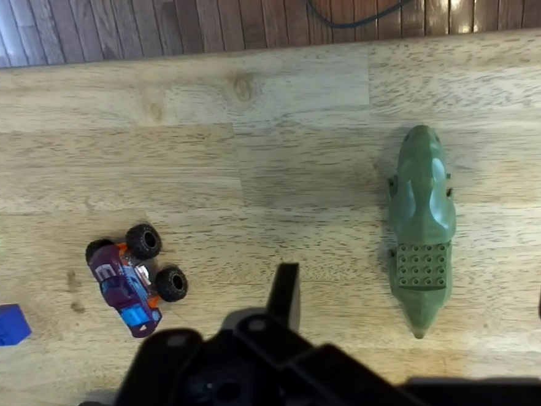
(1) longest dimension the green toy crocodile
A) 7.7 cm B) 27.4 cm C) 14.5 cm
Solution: C
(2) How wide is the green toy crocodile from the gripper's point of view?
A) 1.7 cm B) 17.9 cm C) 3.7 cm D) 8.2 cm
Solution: C
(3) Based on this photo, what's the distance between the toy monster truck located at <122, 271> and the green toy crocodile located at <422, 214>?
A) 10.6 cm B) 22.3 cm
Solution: B
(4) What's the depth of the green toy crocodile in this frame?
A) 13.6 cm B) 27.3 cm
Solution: B
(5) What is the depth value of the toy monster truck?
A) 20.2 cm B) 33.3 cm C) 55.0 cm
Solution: B
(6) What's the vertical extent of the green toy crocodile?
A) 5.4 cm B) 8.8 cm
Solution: A
